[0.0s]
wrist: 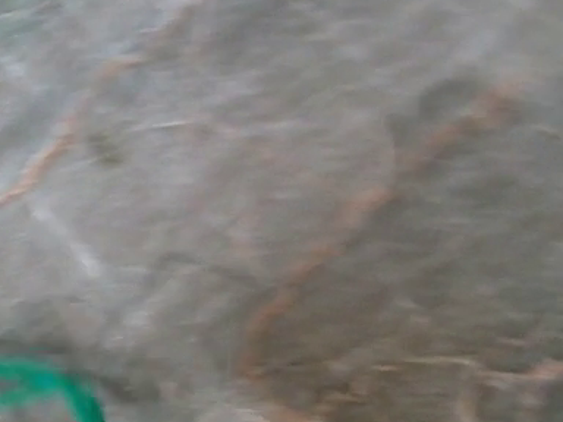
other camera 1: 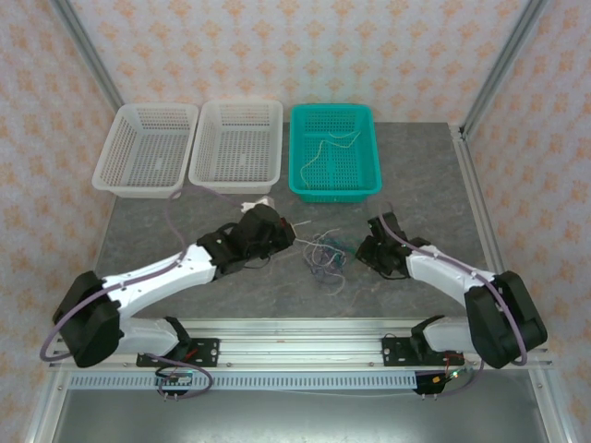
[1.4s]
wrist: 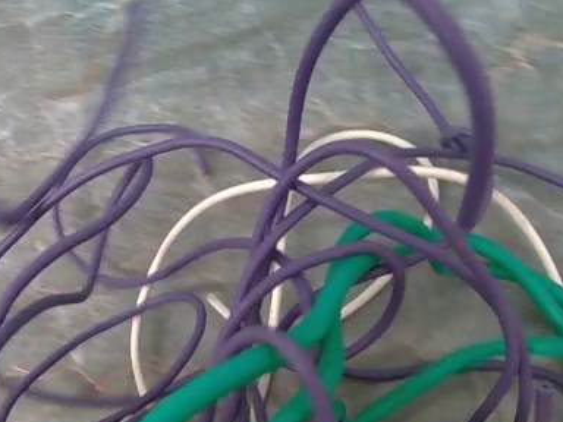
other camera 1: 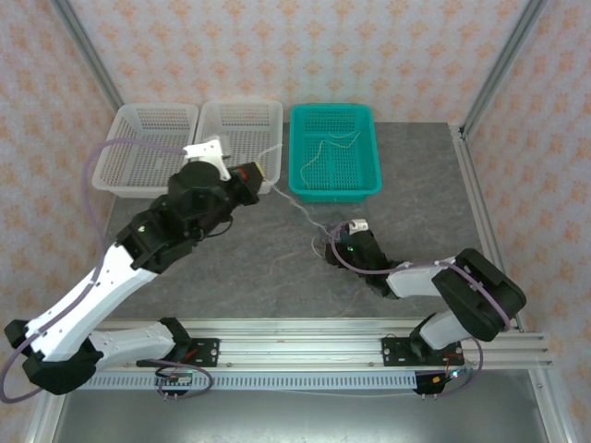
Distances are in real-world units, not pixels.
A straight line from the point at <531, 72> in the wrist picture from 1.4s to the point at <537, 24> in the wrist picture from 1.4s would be 13 millimetres long.
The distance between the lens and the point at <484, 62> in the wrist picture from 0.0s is 89 millimetres.
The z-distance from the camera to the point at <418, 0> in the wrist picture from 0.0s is 91 millimetres.
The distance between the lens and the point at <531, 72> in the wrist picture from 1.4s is 131 millimetres.
